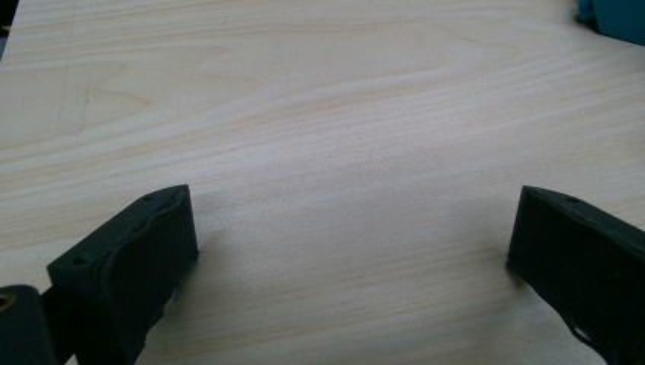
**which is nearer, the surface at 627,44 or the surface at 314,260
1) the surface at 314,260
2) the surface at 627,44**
1

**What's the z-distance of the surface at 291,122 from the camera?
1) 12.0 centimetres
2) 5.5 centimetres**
1

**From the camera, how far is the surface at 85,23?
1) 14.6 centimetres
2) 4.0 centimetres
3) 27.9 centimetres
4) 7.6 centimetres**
1

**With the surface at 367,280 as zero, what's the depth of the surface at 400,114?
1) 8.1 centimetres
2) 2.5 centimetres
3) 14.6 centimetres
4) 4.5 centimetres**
2

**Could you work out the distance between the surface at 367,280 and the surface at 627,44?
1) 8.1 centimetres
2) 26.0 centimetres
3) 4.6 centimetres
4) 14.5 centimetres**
4

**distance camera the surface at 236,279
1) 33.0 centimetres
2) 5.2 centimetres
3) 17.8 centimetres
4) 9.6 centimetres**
4

